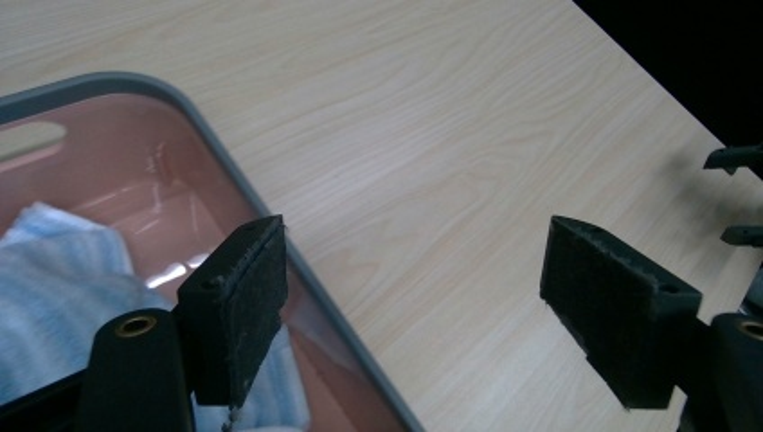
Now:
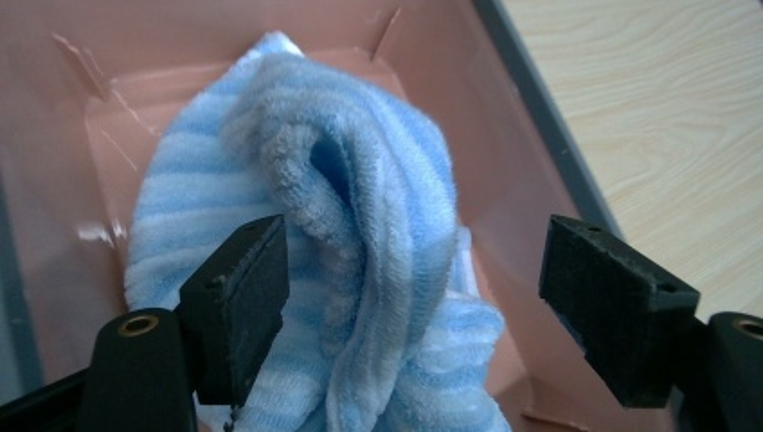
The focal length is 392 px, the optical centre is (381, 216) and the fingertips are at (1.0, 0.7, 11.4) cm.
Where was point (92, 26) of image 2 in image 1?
out of view
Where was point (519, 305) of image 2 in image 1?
[346, 387]
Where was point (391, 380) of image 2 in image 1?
out of view
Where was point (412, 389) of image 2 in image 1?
out of view
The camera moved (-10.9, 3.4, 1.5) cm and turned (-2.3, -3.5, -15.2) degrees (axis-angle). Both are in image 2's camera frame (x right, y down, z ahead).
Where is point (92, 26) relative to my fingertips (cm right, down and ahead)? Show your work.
In image 1: out of view, so can't triangulate
Depth ≈ 16.8 cm
Right of the camera ≈ -12.5 cm
Down from the camera ≈ -8.3 cm
Offset = (right, down, depth) - fingertips = (-12.5, -8.3, 16.8) - (1.0, 0.7, 11.4) = (-13.5, -9.0, 5.4) cm
Between the fingers? no
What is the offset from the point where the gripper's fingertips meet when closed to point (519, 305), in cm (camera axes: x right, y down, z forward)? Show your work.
In image 1: (346, 387)
Lens distortion: small
With the camera's turn undone = (346, 387) rotated by (2.3, 3.5, 15.2) degrees = (330, 356)
Shift in x = 330 - 519 = -189 px
Pixels from centre = 330 - 381 = -51 px
Depth = (focal length × move right - pixels from centre × move ahead) / shift = (392 × (-10.9) - (-51) × 1.5) / (-189) = (-4272.8 - (-76.5)) / (-189) = -4196.3 / (-189) = 22.2 cm
Right of the camera = (x - centre x) × depth / focal length = (519 - 381) × 22.2 / 392 = 7.8 cm
Down from the camera = (y - centre y) × depth / focal length = (305 - 216) × 22.2 / 392 = 5.0 cm
Offset = (right, down, depth) - fingertips = (7.8, 5.0, 22.2) - (1.0, 0.7, 11.4) = (6.8, 4.3, 10.8) cm
Between the fingers? no
